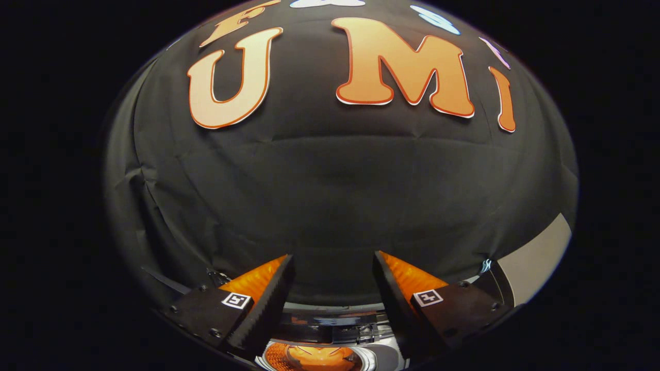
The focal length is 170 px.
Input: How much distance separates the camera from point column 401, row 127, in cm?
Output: About 33.4cm
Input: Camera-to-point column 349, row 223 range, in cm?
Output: About 47.6cm
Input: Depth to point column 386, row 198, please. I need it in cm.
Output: About 43.1cm
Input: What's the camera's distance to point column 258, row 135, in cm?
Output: About 35.0cm
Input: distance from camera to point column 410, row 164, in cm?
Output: About 38.2cm
